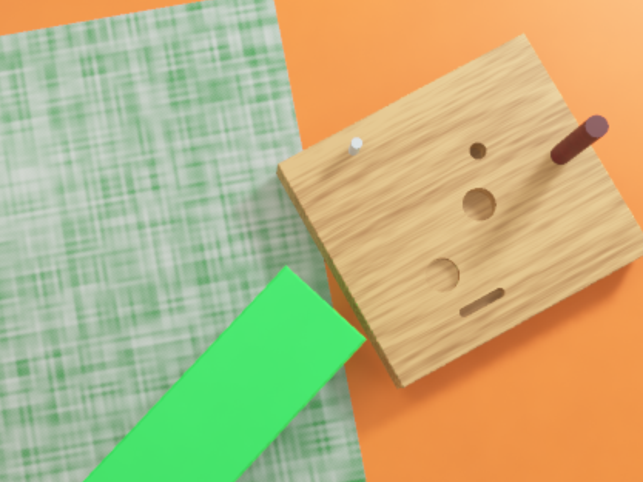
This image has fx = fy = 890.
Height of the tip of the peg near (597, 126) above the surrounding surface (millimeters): 46
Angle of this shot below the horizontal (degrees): 78
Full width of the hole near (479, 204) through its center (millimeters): 17
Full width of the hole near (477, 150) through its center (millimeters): 9
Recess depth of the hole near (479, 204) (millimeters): 8
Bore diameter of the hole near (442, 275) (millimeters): 17
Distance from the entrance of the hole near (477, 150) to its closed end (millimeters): 10
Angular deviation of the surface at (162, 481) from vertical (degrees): 90
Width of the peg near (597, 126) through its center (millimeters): 11
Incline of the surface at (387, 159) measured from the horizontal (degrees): 0
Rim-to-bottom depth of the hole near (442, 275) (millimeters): 3
